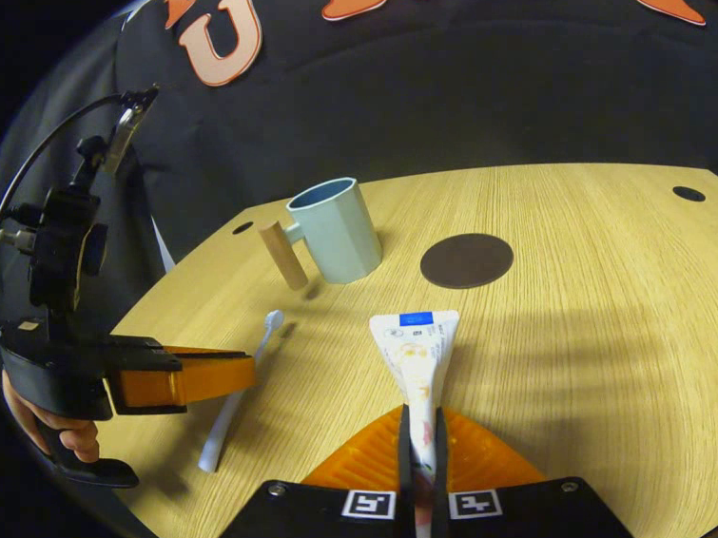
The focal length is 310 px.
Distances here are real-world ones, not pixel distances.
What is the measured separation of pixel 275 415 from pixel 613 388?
233 millimetres

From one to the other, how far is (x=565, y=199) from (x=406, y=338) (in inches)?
12.19

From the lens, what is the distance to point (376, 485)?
0.242 ft

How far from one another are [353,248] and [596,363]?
0.230 meters

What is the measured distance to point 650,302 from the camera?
0.148m

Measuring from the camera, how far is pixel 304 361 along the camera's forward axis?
23.7 cm

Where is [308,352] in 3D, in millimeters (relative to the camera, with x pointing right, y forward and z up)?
(-44, 245, -78)

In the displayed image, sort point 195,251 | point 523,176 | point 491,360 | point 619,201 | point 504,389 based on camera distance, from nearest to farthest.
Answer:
point 504,389 → point 491,360 → point 619,201 → point 523,176 → point 195,251

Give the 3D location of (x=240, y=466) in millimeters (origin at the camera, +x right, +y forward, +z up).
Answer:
(-98, 166, -159)

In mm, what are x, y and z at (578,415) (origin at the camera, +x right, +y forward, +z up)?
(118, 118, -95)

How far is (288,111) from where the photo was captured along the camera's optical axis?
52.7 centimetres

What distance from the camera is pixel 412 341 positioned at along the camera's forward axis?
145 mm

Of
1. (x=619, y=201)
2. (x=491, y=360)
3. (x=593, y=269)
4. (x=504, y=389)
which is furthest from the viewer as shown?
(x=619, y=201)

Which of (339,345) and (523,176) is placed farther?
(523,176)

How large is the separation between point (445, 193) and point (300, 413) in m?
0.369

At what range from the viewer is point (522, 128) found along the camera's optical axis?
1.249 feet

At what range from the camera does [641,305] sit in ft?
0.495

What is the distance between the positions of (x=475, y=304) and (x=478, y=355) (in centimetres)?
5.4

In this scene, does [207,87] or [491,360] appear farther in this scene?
[207,87]

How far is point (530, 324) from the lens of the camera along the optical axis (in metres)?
0.186

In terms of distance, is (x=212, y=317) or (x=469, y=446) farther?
(x=212, y=317)

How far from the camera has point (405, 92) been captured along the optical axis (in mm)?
417

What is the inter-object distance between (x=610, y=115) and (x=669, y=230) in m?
0.243
